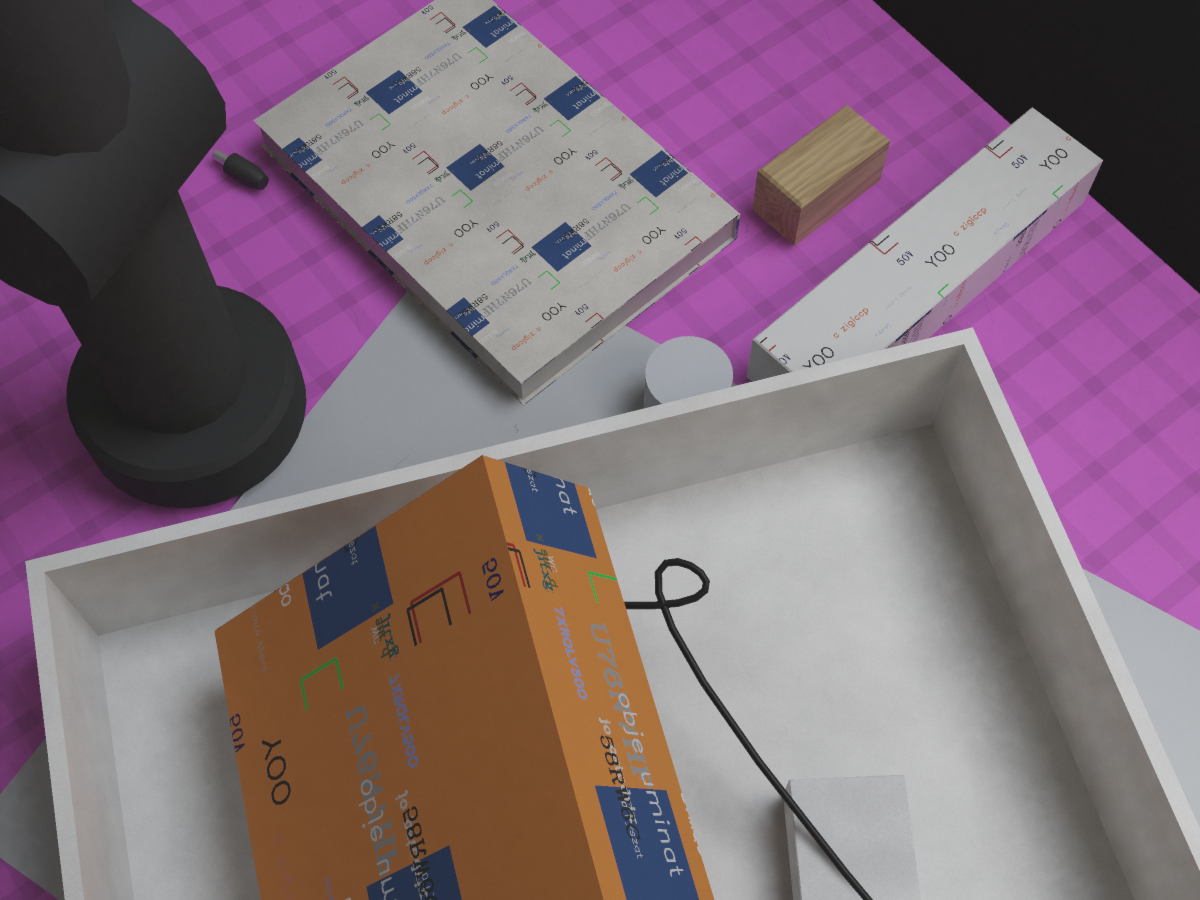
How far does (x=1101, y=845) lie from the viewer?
0.63 metres

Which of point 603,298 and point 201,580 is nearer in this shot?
point 201,580

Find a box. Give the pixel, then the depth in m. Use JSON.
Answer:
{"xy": [936, 252], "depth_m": 0.722}

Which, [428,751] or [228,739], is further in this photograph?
[228,739]

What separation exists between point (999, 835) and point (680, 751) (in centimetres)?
13.4

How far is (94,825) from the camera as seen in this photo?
23.22 inches

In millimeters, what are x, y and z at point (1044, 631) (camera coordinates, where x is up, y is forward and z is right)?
(-76, 644, 185)

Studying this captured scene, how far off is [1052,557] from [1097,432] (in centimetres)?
12.7

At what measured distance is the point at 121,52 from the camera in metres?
0.53

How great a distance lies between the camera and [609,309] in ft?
2.38

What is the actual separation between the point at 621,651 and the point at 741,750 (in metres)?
0.12

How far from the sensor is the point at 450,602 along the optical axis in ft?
1.79

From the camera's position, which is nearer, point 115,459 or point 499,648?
point 499,648

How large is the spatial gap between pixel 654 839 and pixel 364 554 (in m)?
0.15

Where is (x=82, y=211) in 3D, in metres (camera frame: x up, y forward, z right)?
(0.079, 0.515, -0.172)

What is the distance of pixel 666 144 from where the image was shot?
79.8 centimetres

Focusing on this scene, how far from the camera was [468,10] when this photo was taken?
0.81 m

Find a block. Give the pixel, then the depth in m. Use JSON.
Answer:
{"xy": [820, 174], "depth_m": 0.746}

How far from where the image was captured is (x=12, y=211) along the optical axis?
0.51 m
